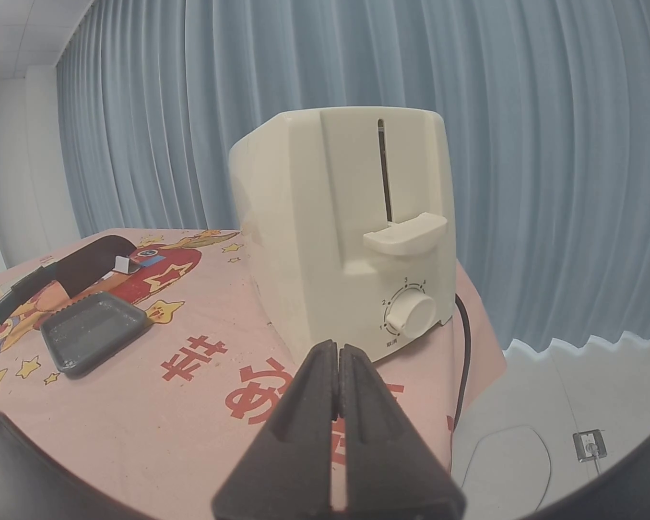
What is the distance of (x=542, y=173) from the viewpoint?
64.1 cm

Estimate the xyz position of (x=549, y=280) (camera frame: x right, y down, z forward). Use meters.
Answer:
(0.887, 0.117, 0.780)

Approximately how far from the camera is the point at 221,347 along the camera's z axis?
0.646 feet

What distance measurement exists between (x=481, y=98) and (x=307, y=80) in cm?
65.5

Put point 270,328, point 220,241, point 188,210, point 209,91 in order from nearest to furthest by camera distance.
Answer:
point 270,328 < point 220,241 < point 209,91 < point 188,210

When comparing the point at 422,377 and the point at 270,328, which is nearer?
the point at 422,377

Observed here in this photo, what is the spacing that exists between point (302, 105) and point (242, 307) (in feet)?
2.880

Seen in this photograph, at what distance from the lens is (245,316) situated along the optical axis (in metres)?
0.232

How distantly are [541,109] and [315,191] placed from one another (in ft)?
3.185

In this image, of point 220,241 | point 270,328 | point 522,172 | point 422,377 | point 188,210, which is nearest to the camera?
point 422,377

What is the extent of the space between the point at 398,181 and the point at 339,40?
3.055ft

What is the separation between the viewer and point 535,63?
49.5 centimetres

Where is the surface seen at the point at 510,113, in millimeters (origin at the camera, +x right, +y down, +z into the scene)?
(630, -474, 613)

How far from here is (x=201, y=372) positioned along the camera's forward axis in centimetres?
17.2

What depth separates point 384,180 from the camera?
5.02 inches

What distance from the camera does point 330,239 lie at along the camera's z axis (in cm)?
12.2

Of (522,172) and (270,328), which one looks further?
(522,172)

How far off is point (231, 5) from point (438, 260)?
1.436 metres

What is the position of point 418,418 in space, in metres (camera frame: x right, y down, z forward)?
(0.048, 0.087, 0.120)

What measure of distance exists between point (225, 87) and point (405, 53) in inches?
32.11

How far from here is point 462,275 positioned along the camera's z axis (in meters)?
0.340

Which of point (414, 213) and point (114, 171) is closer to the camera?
point (414, 213)

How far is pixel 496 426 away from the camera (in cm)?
69.4
